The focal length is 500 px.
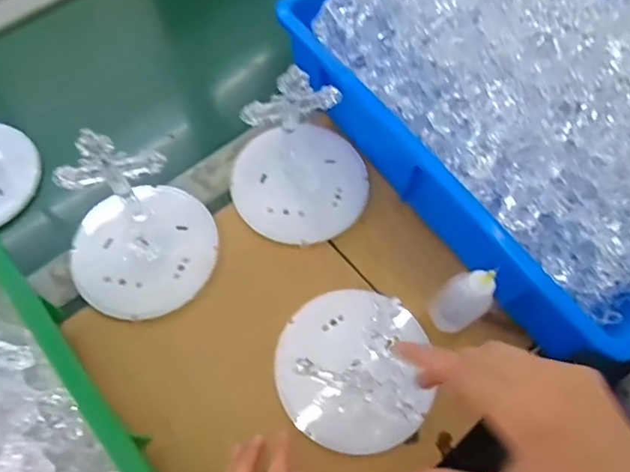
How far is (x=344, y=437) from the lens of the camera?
0.397 meters

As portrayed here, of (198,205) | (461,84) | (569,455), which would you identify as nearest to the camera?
(569,455)

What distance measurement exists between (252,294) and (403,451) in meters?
0.179

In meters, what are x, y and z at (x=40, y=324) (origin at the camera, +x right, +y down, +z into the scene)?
(-0.188, 0.060, 0.336)

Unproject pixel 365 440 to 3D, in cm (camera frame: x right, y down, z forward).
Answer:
(4.0, 16.3, 39.8)

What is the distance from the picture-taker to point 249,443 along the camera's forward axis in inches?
14.14

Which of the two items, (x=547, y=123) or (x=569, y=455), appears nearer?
(x=569, y=455)

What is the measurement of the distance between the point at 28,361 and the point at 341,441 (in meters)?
0.238

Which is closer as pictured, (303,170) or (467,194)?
(467,194)

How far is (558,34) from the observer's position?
0.391 meters

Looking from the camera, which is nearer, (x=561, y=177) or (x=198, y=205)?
(x=561, y=177)

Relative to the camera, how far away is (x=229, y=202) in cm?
47.5

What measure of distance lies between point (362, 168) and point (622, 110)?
21.7 centimetres

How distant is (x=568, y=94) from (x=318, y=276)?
0.245 metres

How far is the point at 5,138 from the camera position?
19.87 inches

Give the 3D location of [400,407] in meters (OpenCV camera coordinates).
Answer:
(0.069, 0.138, 0.405)

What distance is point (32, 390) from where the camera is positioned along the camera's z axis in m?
0.342

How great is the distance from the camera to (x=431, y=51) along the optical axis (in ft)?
1.445

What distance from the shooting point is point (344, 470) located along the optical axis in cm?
38.9

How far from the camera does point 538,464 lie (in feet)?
0.838

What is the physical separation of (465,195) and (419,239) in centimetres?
9.8

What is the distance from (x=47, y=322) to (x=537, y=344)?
0.391m

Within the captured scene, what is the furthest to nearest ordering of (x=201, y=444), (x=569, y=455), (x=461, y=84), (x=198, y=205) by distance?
(x=198, y=205) > (x=461, y=84) > (x=201, y=444) > (x=569, y=455)
